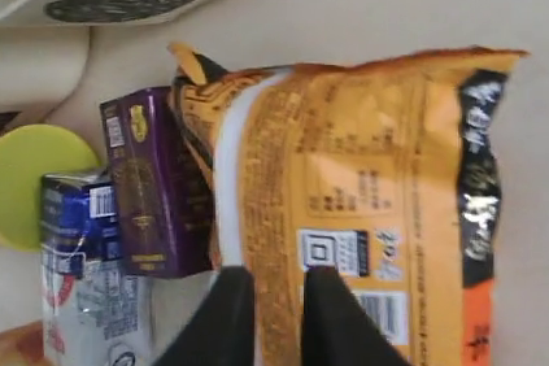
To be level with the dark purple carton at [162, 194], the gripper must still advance 15.8 centimeters.
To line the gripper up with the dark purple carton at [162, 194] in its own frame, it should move 5.0 centimeters left and 5.0 centimeters down.
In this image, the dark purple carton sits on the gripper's left.
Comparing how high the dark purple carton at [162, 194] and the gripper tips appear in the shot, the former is higher.
